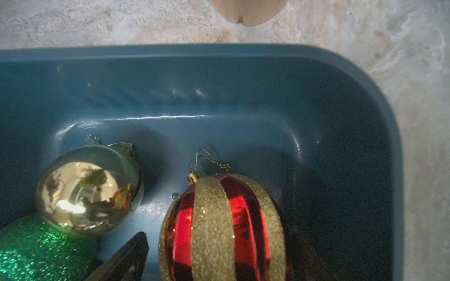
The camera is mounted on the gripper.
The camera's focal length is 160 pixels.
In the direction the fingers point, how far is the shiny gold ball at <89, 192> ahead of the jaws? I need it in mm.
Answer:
13 millimetres.
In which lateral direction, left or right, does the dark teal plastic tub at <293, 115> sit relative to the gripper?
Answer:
Right.
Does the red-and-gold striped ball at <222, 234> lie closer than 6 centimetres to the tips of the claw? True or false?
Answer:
True.
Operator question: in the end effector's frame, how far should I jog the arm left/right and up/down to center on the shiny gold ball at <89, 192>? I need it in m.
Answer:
0.081 metres to the left; 0.021 metres up.
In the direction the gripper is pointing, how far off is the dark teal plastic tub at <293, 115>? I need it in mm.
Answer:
58 millimetres.
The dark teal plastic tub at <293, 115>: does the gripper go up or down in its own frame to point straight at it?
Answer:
Up.
